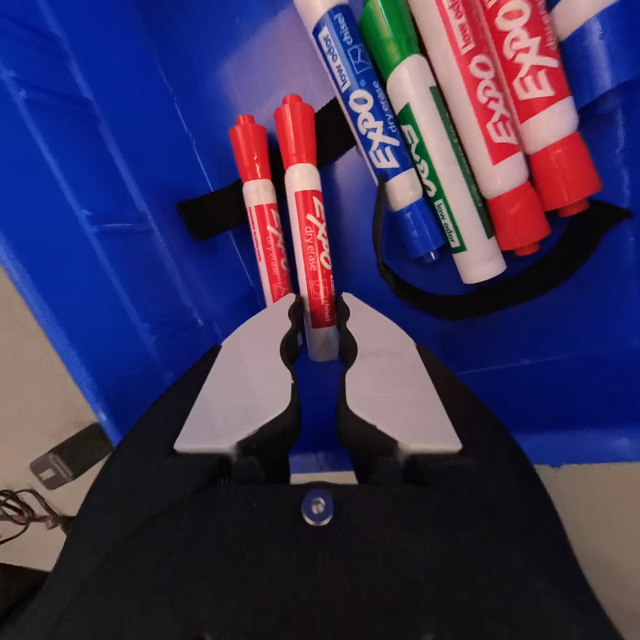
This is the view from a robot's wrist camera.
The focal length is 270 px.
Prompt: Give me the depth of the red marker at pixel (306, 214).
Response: 12.5 cm.

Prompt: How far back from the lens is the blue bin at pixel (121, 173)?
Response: 11.6 cm.

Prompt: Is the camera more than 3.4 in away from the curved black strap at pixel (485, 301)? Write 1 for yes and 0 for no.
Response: 1

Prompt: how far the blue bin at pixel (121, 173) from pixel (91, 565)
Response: 13.5 cm.

